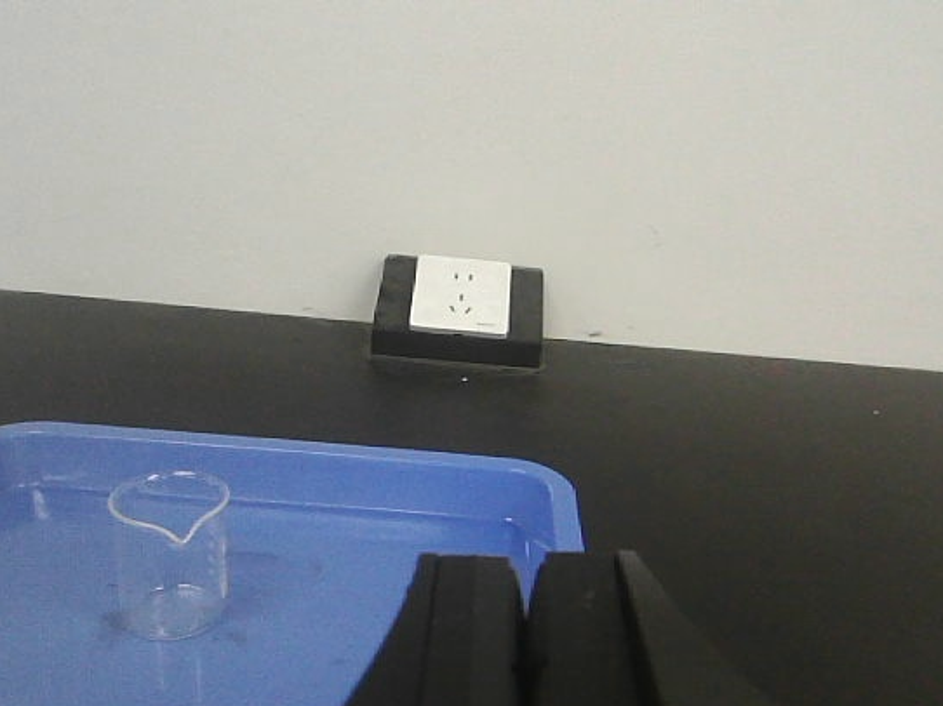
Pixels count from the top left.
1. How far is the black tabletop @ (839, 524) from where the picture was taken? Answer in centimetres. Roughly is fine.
56
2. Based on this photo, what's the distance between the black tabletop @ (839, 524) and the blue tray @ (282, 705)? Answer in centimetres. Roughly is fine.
36
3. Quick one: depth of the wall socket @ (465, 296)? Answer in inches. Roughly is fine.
31
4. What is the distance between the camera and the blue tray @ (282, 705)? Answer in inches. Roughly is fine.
14
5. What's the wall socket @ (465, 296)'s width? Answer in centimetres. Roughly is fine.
9
